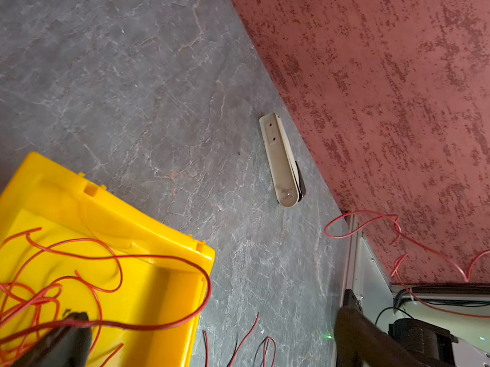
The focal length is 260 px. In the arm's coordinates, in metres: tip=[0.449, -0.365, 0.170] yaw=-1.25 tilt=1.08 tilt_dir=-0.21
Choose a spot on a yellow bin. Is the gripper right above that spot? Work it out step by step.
Yellow bin: pixel (155, 285)
Going straight down, the gripper lands at: (74, 307)
Offset right in the picture ~ 0.068 m
Offset up in the picture ~ 0.015 m
Picture right, in the arm's axes = (cos(yaw), sin(yaw)) = (cos(-1.25), sin(-1.25)) = (0.315, -0.949)
Picture up, in the arm's axes = (-sin(yaw), cos(yaw)) = (0.949, 0.315)
Move = offset right * picture right + offset up * picture up = 0.068 * (0.315, -0.949) + 0.015 * (0.949, 0.315) = (0.036, -0.060) m
New position = tip + move = (0.449, -0.365) + (0.036, -0.060) = (0.485, -0.425) m
Distance to move = sqrt(0.036**2 + (-0.060)**2) = 0.070 m
Lined up (within 0.02 m)? 0.070 >= 0.02, so no
